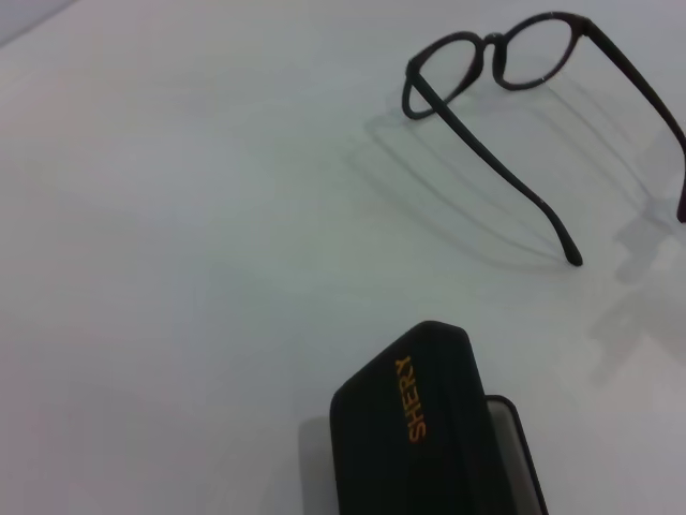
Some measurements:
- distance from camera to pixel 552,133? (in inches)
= 16.9
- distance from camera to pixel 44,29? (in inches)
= 16.9
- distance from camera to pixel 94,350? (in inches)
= 11.3
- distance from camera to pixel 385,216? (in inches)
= 14.2
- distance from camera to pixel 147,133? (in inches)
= 14.9
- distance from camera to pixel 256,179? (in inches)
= 14.4
